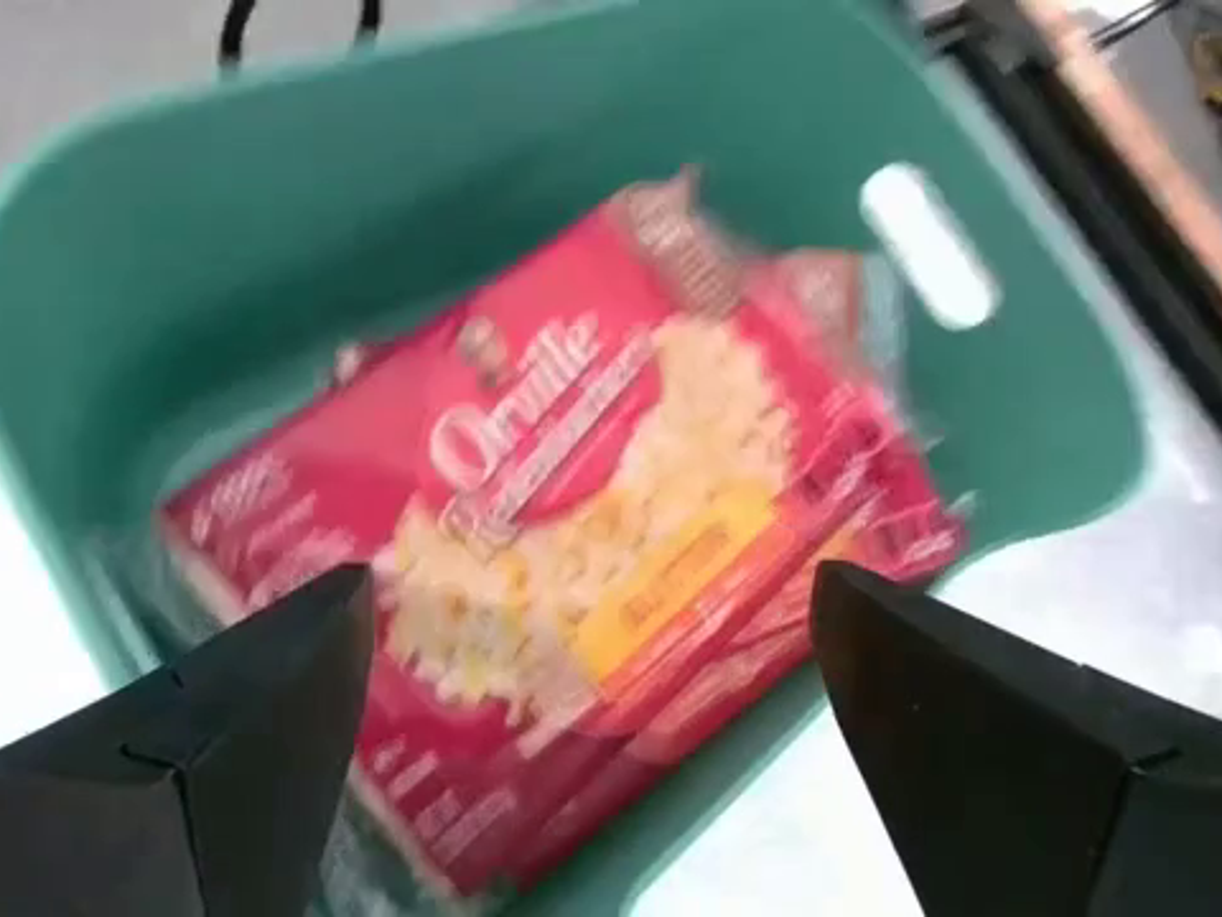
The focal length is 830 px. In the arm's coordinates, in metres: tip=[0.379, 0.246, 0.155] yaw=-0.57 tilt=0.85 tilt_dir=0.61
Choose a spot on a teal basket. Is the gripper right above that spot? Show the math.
Teal basket: pixel (85, 281)
Spot straight below the gripper: (411, 700)
Gap right in the image ≈ -0.078 m
Gap up in the image ≈ 0.068 m
Image right, in the arm's axes = (cos(yaw), sin(yaw)) = (cos(-0.57), sin(-0.57)) = (0.842, -0.540)
Image up, in the arm's axes = (-sin(yaw), cos(yaw)) = (0.540, 0.842)
Move = gap right × image right + gap up × image up = -0.078 × (0.842, -0.540) + 0.068 × (0.540, 0.842) = (-0.029, 0.099) m
New position = tip + move = (0.379, 0.246) + (-0.029, 0.099) = (0.350, 0.345) m
Distance to move = √((-0.029)² + 0.099²) = 0.103 m
Lined up (within 0.02 m)? 0.103 ≥ 0.02, so no
